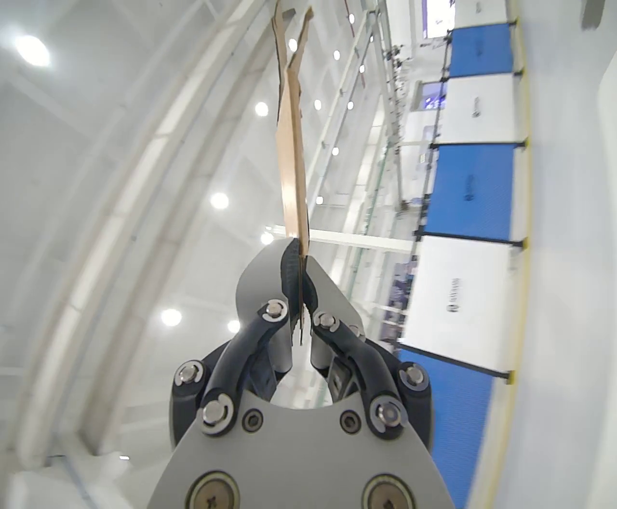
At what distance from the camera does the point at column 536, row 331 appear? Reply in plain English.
The distance between the lens and the point at column 536, row 331 is 1.7 m.
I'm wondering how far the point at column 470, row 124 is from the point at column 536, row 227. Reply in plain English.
The estimated distance from the point at column 470, row 124 to the point at column 536, row 227 is 2.1 m.
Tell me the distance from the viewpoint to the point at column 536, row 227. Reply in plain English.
Measured from the camera, the point at column 536, row 227 is 2.1 m away.
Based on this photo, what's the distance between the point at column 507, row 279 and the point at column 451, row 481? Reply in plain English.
Between the point at column 507, row 279 and the point at column 451, row 481, the distance is 2.0 m.
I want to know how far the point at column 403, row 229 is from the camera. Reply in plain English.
Measured from the camera, the point at column 403, row 229 is 4.8 m away.
